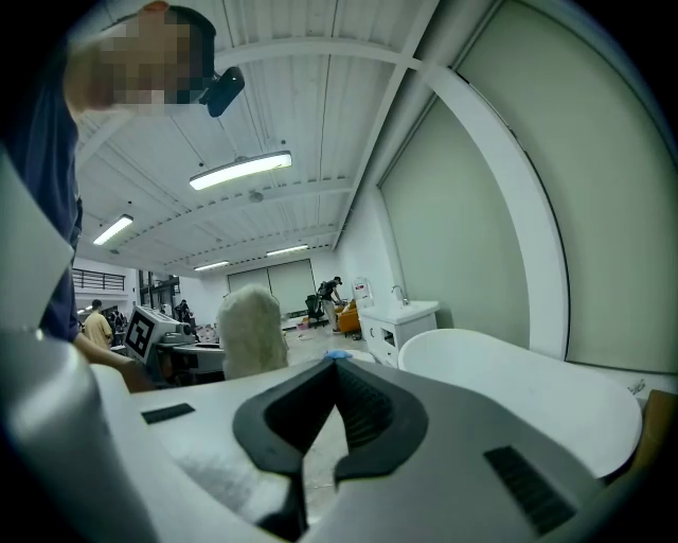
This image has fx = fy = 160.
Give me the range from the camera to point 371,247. approximately 266.1 centimetres
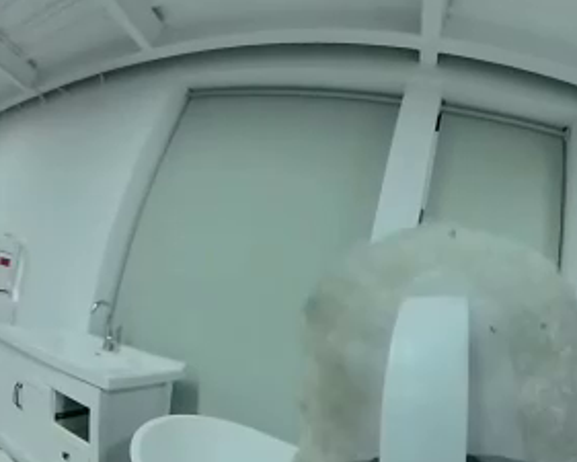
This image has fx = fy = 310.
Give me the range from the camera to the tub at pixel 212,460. approximately 110.9 centimetres
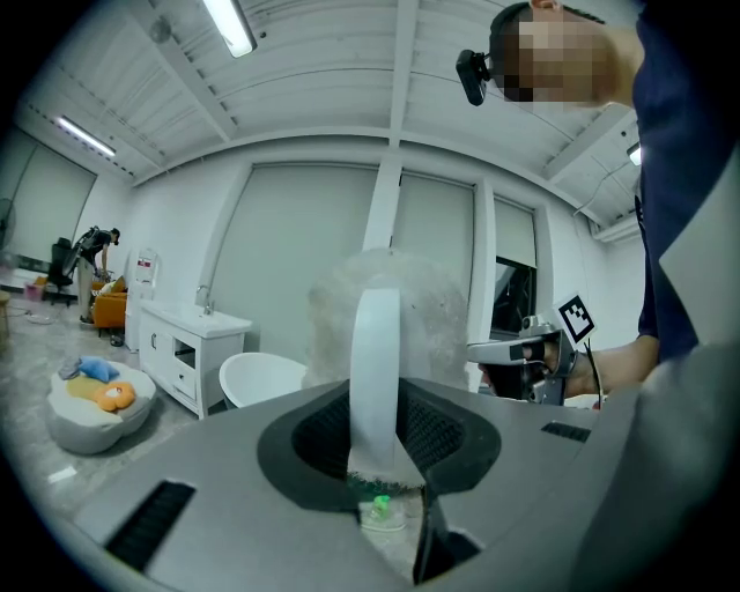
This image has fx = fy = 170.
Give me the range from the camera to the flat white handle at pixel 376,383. approximately 7.9 centimetres
